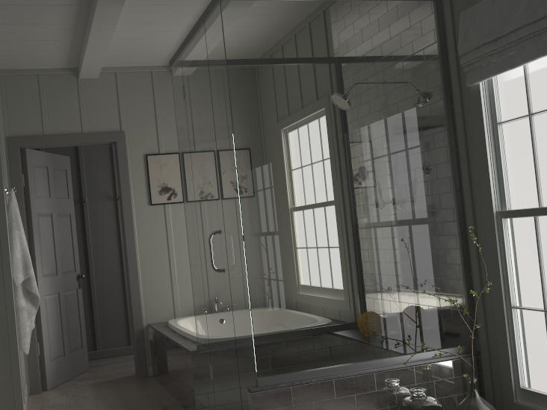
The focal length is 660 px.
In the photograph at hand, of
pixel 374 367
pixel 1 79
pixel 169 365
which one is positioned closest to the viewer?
pixel 374 367

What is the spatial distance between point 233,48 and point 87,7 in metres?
1.64

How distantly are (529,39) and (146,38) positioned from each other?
10.2 ft

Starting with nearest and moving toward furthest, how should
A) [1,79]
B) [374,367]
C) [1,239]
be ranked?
[374,367]
[1,239]
[1,79]

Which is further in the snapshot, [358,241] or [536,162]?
[358,241]

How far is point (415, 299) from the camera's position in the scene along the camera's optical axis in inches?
135

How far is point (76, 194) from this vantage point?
692 cm

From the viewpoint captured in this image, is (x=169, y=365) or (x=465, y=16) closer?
(x=465, y=16)

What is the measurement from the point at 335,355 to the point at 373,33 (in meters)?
1.64

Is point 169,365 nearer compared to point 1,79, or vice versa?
point 169,365

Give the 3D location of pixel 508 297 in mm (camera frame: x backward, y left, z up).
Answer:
(-3268, -1122, -446)

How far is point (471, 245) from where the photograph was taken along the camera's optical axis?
11.4 ft

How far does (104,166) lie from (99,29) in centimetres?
273

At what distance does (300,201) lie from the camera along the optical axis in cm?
325

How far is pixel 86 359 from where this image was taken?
626 centimetres

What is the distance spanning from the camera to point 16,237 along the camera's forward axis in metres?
4.58

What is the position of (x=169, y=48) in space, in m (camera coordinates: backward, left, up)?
(-5.48, 0.87, 1.31)

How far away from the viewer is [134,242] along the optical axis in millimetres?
5779

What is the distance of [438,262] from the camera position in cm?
350

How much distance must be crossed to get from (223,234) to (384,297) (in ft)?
2.88

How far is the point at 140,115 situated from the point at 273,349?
335cm

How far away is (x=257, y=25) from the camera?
324cm

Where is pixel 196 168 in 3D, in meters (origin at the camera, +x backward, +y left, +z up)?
(-3.88, 0.45, 0.22)
